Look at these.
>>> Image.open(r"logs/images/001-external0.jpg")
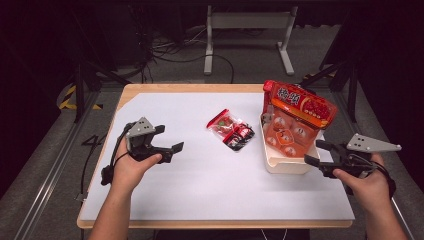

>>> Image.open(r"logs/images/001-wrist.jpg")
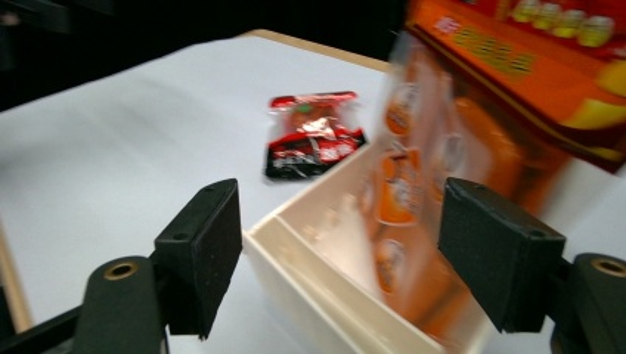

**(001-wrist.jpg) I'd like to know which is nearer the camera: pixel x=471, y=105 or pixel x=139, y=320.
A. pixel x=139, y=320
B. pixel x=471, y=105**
A

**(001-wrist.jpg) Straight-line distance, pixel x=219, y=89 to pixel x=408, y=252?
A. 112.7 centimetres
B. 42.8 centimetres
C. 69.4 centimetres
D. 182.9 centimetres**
B

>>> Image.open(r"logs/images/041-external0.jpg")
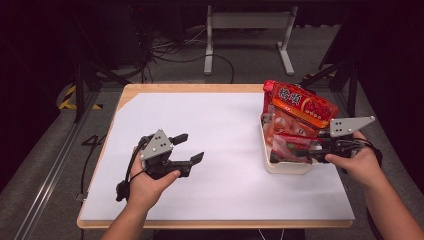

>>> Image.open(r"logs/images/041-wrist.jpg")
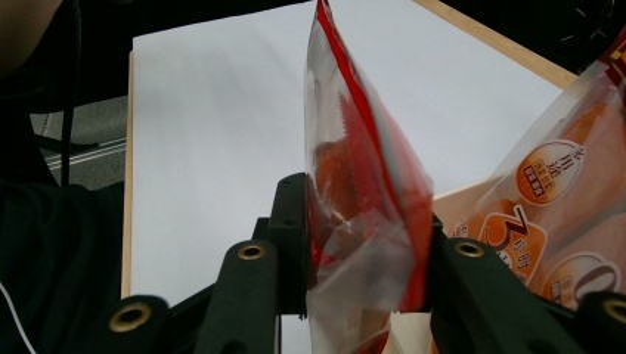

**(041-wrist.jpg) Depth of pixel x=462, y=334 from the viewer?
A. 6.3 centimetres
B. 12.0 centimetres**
A

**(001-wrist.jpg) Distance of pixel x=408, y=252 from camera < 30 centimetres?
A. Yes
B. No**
A

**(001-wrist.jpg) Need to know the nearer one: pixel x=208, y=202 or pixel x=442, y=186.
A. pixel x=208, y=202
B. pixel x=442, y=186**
A

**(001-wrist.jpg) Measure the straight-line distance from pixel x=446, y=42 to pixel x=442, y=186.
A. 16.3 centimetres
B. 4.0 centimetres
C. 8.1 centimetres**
C

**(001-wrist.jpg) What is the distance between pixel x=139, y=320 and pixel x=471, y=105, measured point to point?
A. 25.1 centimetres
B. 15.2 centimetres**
B

